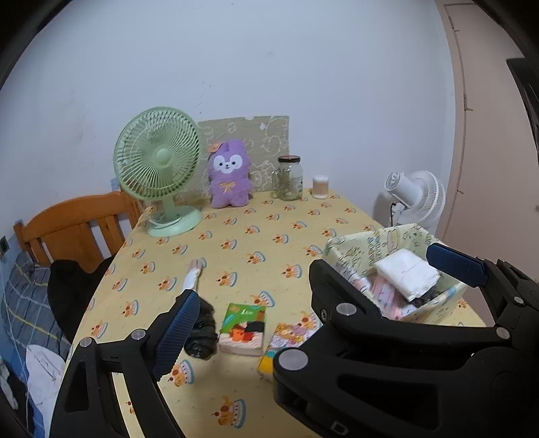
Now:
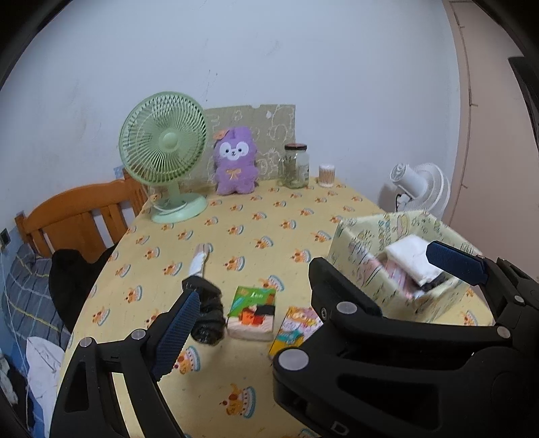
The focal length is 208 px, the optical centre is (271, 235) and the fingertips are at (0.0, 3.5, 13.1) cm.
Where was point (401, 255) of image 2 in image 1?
[390, 271]
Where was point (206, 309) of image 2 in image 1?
[199, 325]
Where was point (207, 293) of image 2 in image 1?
[201, 306]
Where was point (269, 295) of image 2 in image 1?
[259, 312]
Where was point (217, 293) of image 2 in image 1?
[210, 310]
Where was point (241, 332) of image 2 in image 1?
[232, 347]
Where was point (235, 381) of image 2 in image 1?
[226, 393]
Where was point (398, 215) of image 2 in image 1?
[388, 230]
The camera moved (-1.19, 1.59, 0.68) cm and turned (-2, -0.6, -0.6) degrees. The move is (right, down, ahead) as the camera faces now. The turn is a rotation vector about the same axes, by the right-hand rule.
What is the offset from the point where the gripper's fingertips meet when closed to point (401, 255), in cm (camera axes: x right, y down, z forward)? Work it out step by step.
In image 1: (390, 271)
Lens distortion: too large to triangulate
Depth by eye ≈ 25.9 cm
Right of the camera ≈ 18.7 cm
Down from the camera ≈ 2.8 cm
Offset = (right, down, depth) - fingertips = (18.7, 2.8, 25.9) - (0.0, 3.5, 13.1) = (18.7, -0.7, 12.8) cm
Between the fingers? no
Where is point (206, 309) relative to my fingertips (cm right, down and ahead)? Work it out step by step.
In image 1: (199, 325)
Lens distortion: too large to triangulate
Depth by eye ≈ 23.6 cm
Right of the camera ≈ -8.1 cm
Down from the camera ≈ 9.1 cm
Offset = (right, down, depth) - fingertips = (-8.1, 9.1, 23.6) - (0.0, 3.5, 13.1) = (-8.1, 5.6, 10.5) cm
Between the fingers? no
